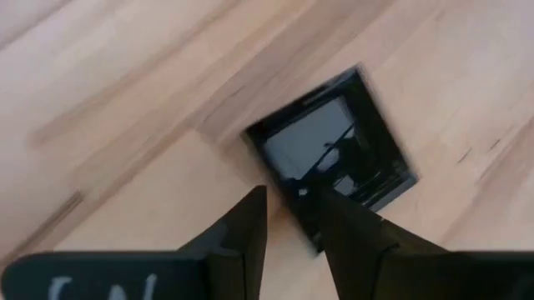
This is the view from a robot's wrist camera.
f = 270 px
What two moves in the plane at right angles to the fingers would put the TCP in line with the square black plate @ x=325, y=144?
Right: 0.016 meters, up: 0.016 meters.

Give the along-axis distance from the fingertip plane to the square black plate.
1: 0.022 meters
2: 0.012 meters
1

